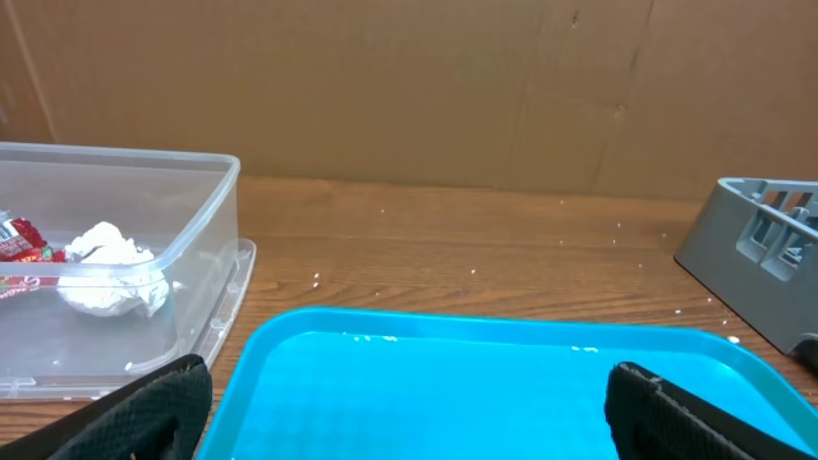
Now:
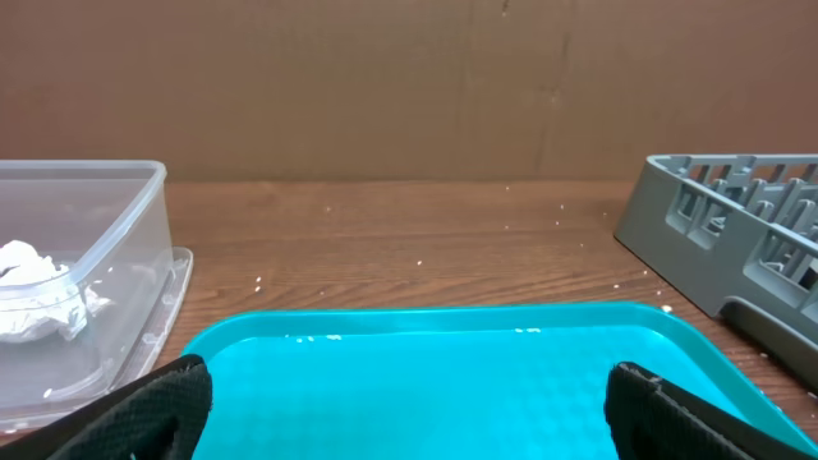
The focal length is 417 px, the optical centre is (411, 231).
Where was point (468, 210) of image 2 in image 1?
[522, 221]
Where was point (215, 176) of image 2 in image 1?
[276, 173]
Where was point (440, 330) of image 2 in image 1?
[493, 341]
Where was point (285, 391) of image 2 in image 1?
[342, 387]
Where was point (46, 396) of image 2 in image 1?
[127, 369]
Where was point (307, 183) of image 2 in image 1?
[362, 184]
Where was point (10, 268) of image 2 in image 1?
[97, 247]
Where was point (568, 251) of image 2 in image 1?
[625, 270]
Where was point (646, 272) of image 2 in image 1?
[710, 300]
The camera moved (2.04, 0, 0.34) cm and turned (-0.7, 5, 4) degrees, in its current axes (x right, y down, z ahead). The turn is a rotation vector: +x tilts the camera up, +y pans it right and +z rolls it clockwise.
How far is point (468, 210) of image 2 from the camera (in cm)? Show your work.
In image 1: (522, 221)
Lens distortion: small
Corrected for the turn = (522, 221) rotated by (0.7, -5, -4) degrees = (483, 210)
Disparity in x = 483 - 468 = 15 px
Pixels from centre = 483 - 411 = 72 px
Depth = (focal length × move right - pixels from centre × move ahead) / disparity = (417 × 2.04 - 72 × 0.34) / 15 = (850.68 - 24.48) / 15 = 826.2 / 15 = 55.1 cm
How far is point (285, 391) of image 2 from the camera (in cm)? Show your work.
In image 1: (342, 387)
Lens distortion: small
Corrected for the turn = (342, 387) rotated by (0.7, -5, -4) degrees = (316, 390)
Disparity in x = 316 - 285 = 31 px
Pixels from centre = 316 - 411 = -95 px
Depth = (focal length × move right - pixels from centre × move ahead) / disparity = (417 × 2.04 - (-95) × 0.34) / 31 = (850.68 - (-32.3)) / 31 = 882.98 / 31 = 28.5 cm
